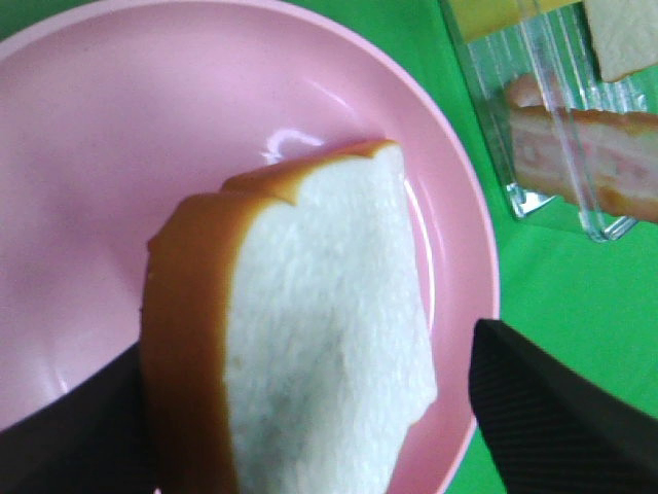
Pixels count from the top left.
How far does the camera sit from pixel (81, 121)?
Looks like 15.5 centimetres.

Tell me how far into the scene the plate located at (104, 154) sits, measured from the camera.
Depth: 16.0 centimetres.

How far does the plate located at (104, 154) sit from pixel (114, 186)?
Roughly 1.0 centimetres in a straight line.

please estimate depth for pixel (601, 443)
7.0 centimetres from the camera.

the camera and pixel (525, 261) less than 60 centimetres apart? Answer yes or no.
Yes

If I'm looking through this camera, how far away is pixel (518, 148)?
Around 23.9 centimetres.

